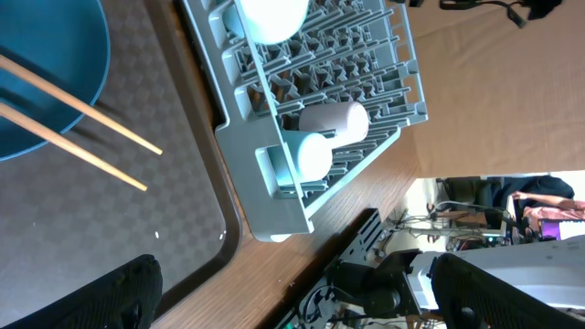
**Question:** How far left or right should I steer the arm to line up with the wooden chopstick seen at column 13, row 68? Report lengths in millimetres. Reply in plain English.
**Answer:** Relative to the jaws, the side-to-side position of the wooden chopstick seen at column 13, row 68 is 191 millimetres to the left.

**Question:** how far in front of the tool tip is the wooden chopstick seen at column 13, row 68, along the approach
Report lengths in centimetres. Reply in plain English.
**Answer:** For the fingertips to be even with the wooden chopstick seen at column 13, row 68, the arm must advance 13.7 centimetres.

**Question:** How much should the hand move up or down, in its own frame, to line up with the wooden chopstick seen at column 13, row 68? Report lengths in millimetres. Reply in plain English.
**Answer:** The TCP, moving up or down in the gripper's frame to center on the wooden chopstick seen at column 13, row 68, needs to go 43 millimetres up.

